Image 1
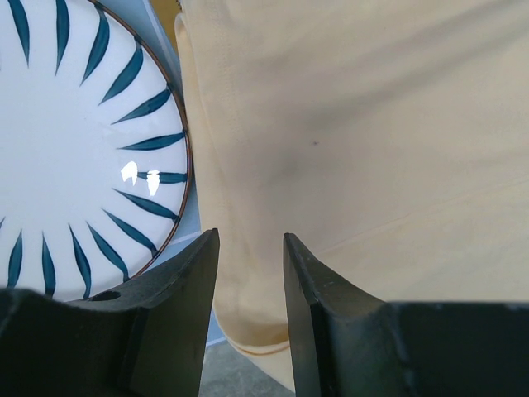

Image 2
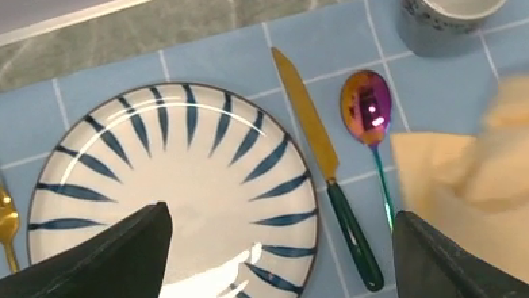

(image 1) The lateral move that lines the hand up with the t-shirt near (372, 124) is 0.076 m to the right.
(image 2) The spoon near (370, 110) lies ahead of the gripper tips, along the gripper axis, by 0.192 m.
